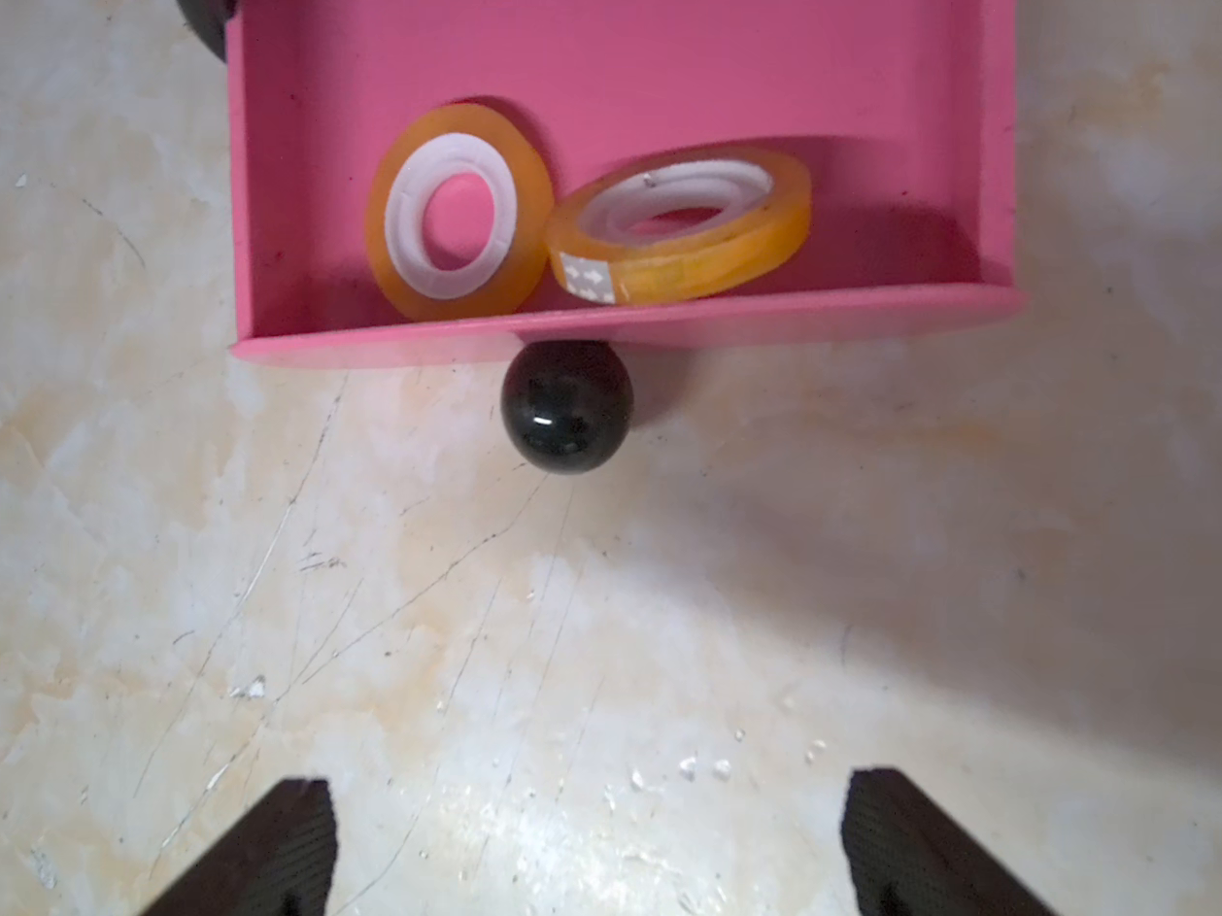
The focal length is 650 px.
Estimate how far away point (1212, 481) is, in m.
0.13
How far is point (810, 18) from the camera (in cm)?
14.5
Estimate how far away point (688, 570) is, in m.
0.16
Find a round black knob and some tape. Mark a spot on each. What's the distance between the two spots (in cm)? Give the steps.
Round black knob: at (564, 385), depth ≈ 14.0 cm
Tape: at (616, 263), depth ≈ 12.1 cm
Offset in the image plane ≈ 2.1 cm
Depth offset = 14.0 − 12.1 = 1.9 cm
Straight-line distance = √(offset in the image plane² + depth offset²) = √(2.1² + 1.9²) = 2.8 cm
